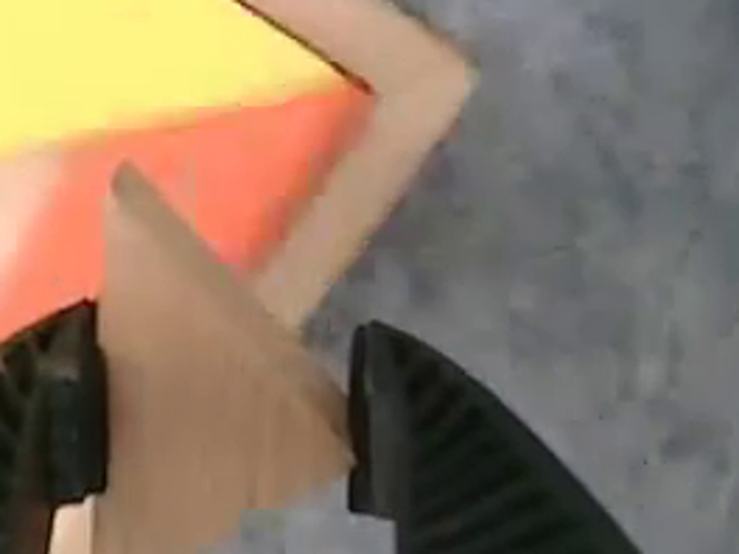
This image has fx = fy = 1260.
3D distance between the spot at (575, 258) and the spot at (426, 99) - 0.03 m
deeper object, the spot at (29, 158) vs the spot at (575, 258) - the spot at (575, 258)
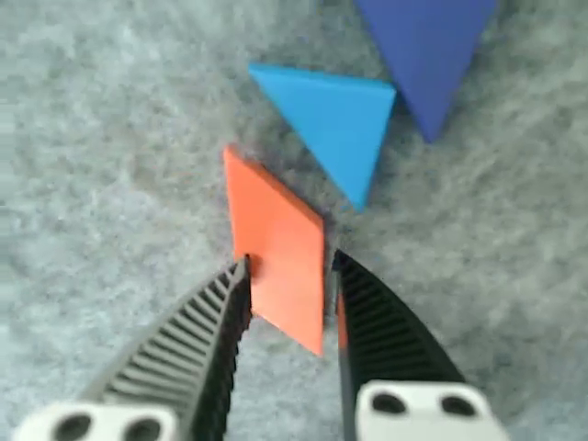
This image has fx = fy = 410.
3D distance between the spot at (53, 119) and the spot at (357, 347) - 0.09 m
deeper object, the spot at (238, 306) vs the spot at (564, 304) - the spot at (564, 304)
